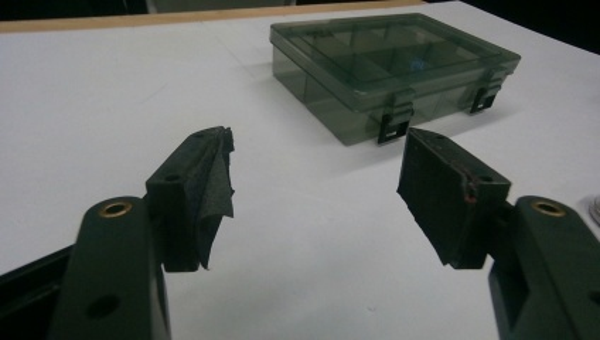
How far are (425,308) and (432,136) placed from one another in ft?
0.302

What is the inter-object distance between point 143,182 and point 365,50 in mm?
223

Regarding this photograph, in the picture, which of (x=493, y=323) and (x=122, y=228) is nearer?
(x=122, y=228)

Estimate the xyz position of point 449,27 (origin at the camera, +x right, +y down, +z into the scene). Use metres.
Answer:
(0.163, -0.154, 0.330)

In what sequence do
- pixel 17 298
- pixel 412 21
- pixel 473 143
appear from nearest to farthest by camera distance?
pixel 17 298, pixel 473 143, pixel 412 21

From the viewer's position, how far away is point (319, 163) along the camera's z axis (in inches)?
8.48

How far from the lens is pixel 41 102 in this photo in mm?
230

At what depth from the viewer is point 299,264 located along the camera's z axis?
0.157 metres

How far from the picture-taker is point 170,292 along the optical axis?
139 millimetres

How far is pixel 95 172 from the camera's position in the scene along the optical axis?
0.186 metres

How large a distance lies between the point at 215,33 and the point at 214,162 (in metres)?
0.326

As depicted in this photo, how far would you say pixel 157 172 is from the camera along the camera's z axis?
7.7 centimetres

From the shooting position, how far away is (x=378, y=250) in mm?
168

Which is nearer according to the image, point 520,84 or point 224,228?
point 224,228

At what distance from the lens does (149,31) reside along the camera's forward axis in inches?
13.77

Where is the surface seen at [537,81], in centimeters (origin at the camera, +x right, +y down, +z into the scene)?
(29.3, -10.8, 37.4)

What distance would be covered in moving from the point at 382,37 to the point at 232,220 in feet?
0.821
